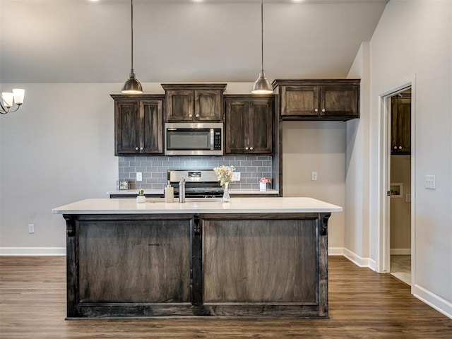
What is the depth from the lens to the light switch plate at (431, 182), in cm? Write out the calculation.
Edges: (430, 175), (430, 189)
Real size parallel to the image plane ~ 12.9 cm
Apparent size = 189 - 175 = 14 px
Focal length ~ 370 px
Depth = focal length * real size / apparent size = 370 * 12.9 / 14 = 340.9 cm
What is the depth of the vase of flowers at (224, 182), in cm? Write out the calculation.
Edges: (228, 166), (224, 202)
Real size parallel to the image plane ~ 33.2 cm
Apparent size = sqrt((228 - 224)**2 + (202 - 166)**2) = 36 px
Depth = focal length * real size / apparent size = 370 * 33.2 / 36 = 341.2 cm
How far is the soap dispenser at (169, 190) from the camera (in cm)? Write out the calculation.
Edges: (169, 180), (169, 202)
Real size parallel to the image plane ~ 20.6 cm
Apparent size = 202 - 180 = 22 px
Depth = focal length * real size / apparent size = 370 * 20.6 / 22 = 346.5 cm
